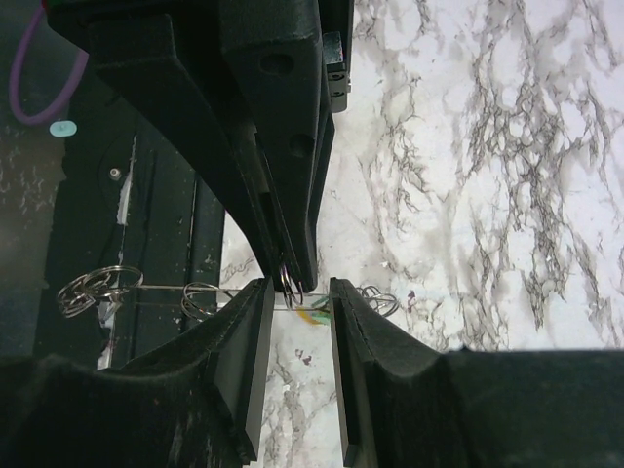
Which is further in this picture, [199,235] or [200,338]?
[199,235]

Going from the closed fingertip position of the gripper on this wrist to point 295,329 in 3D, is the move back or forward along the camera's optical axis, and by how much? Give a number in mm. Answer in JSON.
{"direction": "forward", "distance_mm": 242}

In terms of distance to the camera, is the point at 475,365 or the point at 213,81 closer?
the point at 475,365

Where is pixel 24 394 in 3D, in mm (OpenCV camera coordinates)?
(-24, 13, 31)

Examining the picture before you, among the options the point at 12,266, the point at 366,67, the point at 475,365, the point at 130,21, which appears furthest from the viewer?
the point at 366,67

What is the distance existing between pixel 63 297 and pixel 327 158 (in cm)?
30.1

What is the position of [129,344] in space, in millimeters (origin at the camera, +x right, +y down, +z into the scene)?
(-173, 101, 354)

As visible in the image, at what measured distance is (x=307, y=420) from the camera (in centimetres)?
37.9

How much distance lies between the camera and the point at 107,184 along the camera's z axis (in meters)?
0.37

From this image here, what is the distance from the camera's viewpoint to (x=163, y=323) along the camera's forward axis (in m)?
0.36

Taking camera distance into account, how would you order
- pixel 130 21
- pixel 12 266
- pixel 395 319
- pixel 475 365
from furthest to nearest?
1. pixel 395 319
2. pixel 12 266
3. pixel 130 21
4. pixel 475 365

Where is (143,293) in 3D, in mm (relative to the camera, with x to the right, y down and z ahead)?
(-163, 55, 363)

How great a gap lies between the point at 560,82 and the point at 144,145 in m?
0.55

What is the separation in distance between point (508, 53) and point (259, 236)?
528 mm

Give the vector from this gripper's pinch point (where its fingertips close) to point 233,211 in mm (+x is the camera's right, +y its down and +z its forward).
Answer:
(-23, -29, -12)

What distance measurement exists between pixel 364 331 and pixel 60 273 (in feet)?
1.17

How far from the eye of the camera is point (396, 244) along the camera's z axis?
0.43 metres

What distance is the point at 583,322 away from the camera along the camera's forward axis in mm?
475

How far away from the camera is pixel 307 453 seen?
0.38 metres

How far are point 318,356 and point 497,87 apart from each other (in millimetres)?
413

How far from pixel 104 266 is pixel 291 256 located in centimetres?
27.7

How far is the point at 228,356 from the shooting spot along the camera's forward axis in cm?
7.7

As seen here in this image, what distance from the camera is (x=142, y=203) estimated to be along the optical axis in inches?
14.75

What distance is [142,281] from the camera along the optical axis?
0.36 meters

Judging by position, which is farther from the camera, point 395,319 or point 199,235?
point 395,319

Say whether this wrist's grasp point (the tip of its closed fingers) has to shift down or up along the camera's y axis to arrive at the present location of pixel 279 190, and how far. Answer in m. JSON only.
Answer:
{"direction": "up", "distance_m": 0.035}

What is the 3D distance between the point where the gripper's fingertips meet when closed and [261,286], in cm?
2.4
